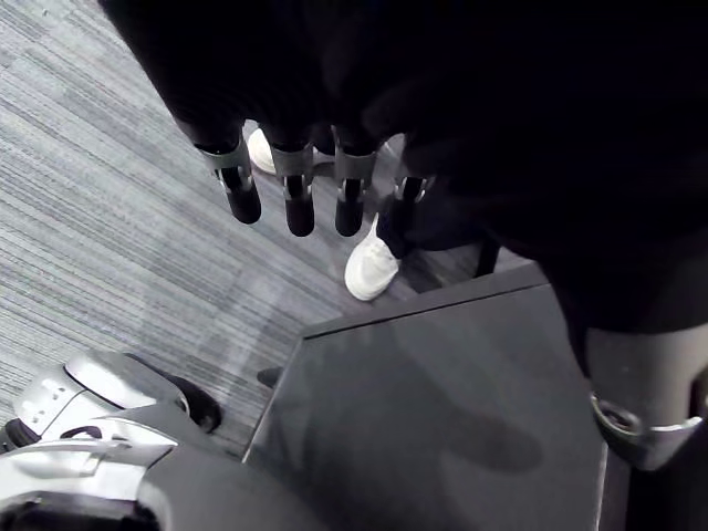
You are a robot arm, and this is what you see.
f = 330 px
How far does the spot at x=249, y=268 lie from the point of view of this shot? I'd estimate 61.8 cm.
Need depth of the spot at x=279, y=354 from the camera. Maybe 61.8 cm.
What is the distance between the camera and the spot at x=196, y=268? Roughly 57.7 cm from the viewpoint.
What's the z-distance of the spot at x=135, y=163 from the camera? Looks like 56.0 cm.
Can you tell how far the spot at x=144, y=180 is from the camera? That's 56.2 cm.
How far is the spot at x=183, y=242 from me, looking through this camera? 57.4 cm.
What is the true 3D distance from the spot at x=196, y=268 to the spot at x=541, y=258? Straight line: 60.6 cm.
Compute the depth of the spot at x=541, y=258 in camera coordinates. The camera is 6.3 cm from the spot at x=541, y=258.
